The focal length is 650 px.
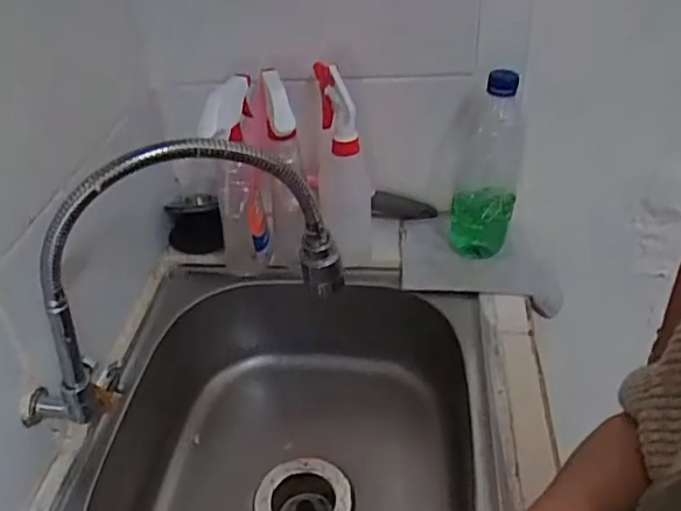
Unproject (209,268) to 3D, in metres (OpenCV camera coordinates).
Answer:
(-0.169, 0.017, 0.827)

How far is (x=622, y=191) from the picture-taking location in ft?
2.716

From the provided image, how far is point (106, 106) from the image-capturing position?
1.747ft

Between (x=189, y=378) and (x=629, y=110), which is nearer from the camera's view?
(x=629, y=110)

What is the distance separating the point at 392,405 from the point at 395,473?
9.9cm

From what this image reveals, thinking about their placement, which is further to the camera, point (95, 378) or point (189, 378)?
point (189, 378)

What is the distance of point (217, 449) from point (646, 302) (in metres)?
0.645

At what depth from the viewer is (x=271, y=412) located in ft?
2.820

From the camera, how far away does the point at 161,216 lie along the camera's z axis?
0.855 m

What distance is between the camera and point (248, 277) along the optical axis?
2.670 feet

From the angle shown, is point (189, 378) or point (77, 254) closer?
point (77, 254)

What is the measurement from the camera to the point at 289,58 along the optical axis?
70.7 centimetres

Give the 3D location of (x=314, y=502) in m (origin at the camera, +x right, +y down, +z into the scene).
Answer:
(-0.031, 0.287, 0.753)

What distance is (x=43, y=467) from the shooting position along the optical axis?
1.996 ft

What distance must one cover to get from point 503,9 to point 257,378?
1.838ft

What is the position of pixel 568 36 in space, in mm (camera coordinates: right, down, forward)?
(232, -222, 663)

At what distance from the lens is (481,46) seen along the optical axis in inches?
32.43

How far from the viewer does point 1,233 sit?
51.2cm

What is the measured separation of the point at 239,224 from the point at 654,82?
50.3 centimetres

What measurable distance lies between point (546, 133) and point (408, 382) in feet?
1.110

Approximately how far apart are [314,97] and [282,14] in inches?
10.48

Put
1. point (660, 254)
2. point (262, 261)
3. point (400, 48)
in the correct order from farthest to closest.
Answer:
point (660, 254)
point (262, 261)
point (400, 48)

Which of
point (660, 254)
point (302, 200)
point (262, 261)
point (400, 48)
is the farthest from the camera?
point (660, 254)
